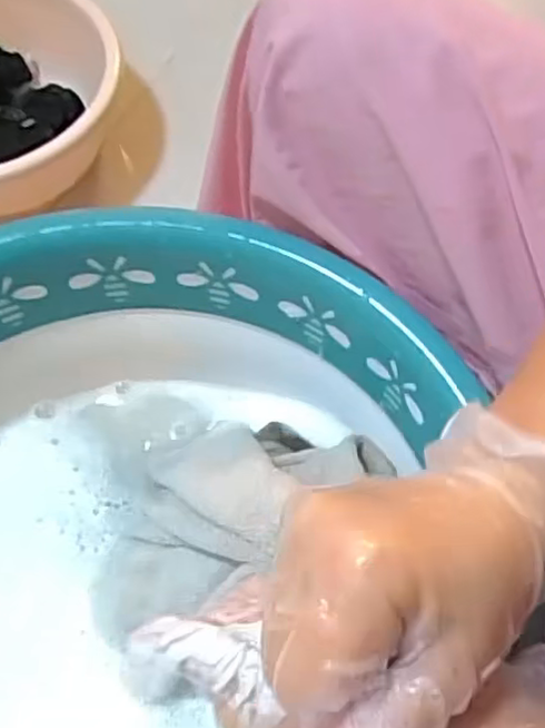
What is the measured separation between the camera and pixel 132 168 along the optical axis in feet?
3.54

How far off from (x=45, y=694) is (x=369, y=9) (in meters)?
0.37

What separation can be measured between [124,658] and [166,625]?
0.13 metres

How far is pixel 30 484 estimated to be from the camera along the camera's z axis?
17.28 inches

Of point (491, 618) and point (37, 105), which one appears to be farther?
point (37, 105)

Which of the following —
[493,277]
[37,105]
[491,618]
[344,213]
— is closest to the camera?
[491,618]

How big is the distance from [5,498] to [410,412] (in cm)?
23.7

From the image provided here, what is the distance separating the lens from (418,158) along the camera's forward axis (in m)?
0.32

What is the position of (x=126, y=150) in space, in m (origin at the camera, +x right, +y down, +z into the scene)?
(-0.192, -0.282, 1.060)

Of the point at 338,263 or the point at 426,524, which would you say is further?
the point at 338,263

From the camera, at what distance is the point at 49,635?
401 mm

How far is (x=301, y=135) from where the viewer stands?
1.158ft

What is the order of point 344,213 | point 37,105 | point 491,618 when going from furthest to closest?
point 37,105, point 344,213, point 491,618

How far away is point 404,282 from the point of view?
0.39m

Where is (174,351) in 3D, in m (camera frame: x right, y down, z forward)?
(-0.057, -0.006, 0.450)

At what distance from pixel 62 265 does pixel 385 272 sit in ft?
0.55

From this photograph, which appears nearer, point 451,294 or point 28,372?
point 451,294

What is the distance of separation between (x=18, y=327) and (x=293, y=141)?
18.2 centimetres

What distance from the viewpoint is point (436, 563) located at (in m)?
0.19

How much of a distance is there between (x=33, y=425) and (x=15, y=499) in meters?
0.05

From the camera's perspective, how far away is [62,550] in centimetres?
41.9

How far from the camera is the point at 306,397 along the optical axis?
0.45 metres

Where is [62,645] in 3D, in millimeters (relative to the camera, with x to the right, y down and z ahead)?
(-112, 152, 398)
